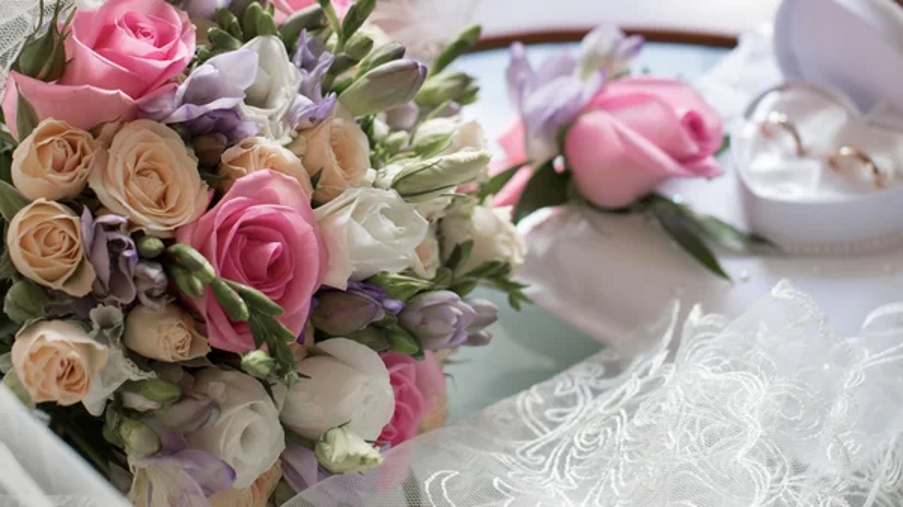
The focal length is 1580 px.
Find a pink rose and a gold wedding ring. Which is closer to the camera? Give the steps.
Pink rose: pixel (261, 251), depth ≈ 43.3 cm
Gold wedding ring: pixel (863, 163), depth ≈ 59.8 cm
Compare the depths: 43.3 < 59.8
Answer: pink rose
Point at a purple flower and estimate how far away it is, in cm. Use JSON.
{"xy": [548, 98], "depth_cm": 59.3}
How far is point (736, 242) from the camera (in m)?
0.60
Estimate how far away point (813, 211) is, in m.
0.59
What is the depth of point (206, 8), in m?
0.47
